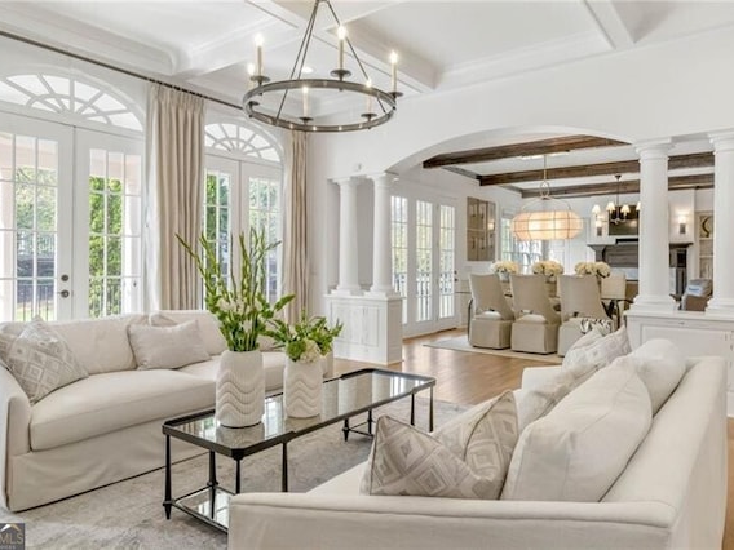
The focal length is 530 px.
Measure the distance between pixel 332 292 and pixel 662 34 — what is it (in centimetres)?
432

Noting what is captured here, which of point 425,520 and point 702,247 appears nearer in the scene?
point 425,520

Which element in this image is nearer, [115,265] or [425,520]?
[425,520]

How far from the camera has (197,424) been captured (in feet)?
8.14

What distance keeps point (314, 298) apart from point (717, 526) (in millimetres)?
5417

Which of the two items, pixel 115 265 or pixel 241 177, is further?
pixel 241 177

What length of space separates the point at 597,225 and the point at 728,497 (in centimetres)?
916

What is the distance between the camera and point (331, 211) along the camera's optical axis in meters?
6.87

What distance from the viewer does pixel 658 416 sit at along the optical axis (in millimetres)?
1609

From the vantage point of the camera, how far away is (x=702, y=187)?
34.4 feet

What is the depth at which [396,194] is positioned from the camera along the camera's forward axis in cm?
838

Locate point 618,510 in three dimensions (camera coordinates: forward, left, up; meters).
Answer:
(1.03, -0.48, -0.45)

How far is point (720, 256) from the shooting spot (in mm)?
4327

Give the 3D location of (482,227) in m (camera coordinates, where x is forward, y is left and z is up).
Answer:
(10.81, -2.35, 0.96)

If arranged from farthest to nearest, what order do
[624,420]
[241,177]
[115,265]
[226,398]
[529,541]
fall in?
[241,177] → [115,265] → [226,398] → [624,420] → [529,541]

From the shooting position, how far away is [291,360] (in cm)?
268

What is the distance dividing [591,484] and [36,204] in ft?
15.3

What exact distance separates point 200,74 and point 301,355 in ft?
11.6

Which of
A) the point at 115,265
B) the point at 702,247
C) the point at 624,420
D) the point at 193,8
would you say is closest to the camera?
the point at 624,420

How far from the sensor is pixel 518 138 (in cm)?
733

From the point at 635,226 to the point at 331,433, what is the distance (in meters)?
9.81

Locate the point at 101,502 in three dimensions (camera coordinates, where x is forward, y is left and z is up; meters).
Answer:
(2.58, 1.30, -1.12)

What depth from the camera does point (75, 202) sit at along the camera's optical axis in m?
4.60
